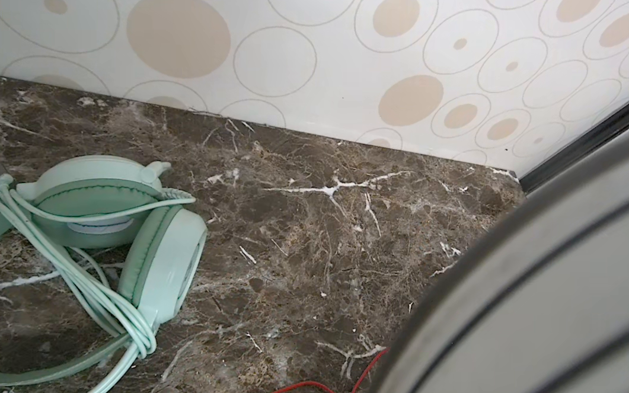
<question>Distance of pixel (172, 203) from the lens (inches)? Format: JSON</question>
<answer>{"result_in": 14.7}</answer>
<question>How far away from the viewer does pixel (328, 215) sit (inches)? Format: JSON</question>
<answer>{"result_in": 22.1}</answer>
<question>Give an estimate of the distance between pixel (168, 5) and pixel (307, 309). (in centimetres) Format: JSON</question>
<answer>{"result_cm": 34.2}</answer>
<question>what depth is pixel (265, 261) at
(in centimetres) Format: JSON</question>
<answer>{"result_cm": 48.6}</answer>
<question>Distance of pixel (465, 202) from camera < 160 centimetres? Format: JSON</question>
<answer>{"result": true}</answer>
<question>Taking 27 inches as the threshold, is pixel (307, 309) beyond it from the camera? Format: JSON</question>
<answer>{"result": false}</answer>
